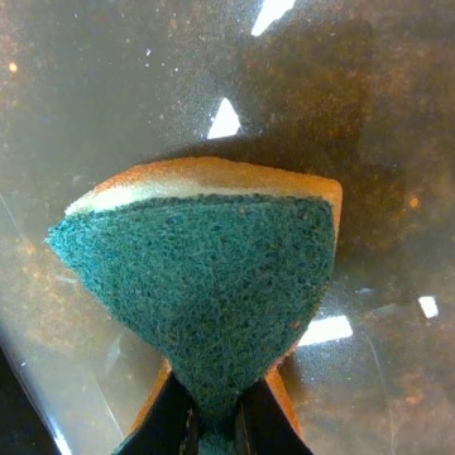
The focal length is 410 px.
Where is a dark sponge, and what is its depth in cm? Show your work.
Location: (202, 267)
Edge pixels: (132, 329), (280, 197)
Size in the image = sqrt((280 - 132)**2 + (329 - 197)**2) = 198 px
Real size ~ 3.6 cm
Depth = focal length * real size / size in the image = 410 * 3.6 / 198 = 7.5 cm
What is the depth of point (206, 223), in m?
0.072
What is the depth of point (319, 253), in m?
0.074
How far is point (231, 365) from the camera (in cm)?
7.4
